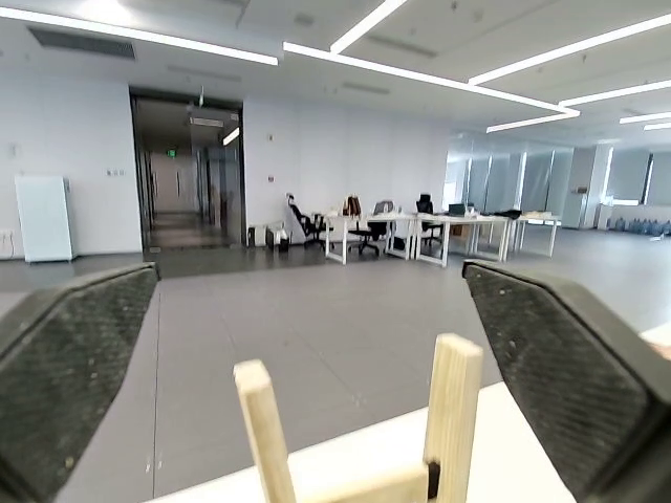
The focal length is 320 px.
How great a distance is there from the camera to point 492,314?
0.081 m

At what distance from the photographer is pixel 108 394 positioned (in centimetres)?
7.1

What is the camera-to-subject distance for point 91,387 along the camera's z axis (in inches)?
2.60

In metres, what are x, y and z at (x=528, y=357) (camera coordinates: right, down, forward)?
(0.042, 0.020, 0.067)

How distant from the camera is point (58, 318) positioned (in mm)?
59

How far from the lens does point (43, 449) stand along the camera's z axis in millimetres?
52

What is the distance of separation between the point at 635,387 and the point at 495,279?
0.038m

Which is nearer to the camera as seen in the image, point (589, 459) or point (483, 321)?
point (589, 459)

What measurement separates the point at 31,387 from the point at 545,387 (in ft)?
0.304

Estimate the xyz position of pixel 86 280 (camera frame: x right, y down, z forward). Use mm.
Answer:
(-54, 4, 70)

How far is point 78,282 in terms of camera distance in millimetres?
69

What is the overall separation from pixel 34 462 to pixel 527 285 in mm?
97

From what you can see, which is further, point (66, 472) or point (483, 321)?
point (483, 321)

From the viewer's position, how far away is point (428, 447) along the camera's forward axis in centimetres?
20.6

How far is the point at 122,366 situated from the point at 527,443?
1.734ft

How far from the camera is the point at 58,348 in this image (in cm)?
5.8

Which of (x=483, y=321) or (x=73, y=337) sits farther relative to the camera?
(x=483, y=321)

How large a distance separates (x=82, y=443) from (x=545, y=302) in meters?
0.095

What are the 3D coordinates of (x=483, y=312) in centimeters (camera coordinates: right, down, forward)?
(4.1, 1.3, 8.5)

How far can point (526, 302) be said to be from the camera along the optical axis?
6.9cm

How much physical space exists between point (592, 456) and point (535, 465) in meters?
0.462
